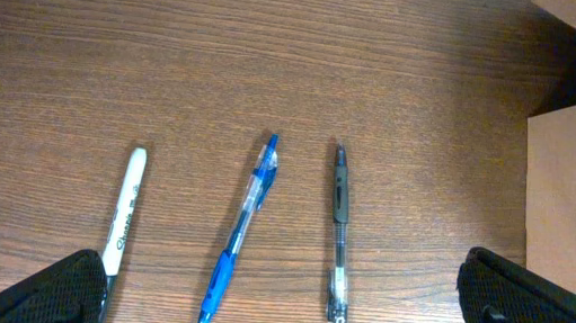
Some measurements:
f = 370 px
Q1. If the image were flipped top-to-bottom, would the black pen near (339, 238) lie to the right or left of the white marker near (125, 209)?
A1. Right.

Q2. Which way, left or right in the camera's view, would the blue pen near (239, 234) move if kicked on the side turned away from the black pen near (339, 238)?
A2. Right.

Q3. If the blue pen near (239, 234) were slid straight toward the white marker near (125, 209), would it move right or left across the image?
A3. Left.

